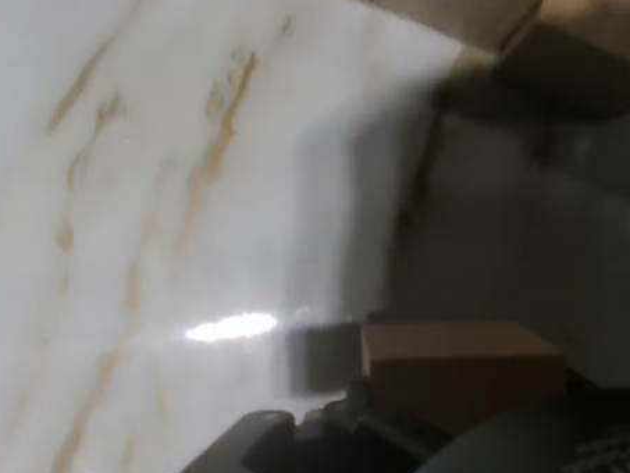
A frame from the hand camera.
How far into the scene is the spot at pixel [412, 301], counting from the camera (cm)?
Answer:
27.1 cm.
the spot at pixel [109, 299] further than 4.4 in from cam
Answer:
Yes.
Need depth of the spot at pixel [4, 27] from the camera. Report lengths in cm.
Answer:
27.3 cm.
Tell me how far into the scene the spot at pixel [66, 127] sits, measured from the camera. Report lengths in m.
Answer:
0.271 m.
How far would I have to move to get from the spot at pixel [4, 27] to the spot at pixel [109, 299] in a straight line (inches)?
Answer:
4.8 in.
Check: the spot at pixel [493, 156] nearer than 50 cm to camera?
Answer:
Yes.
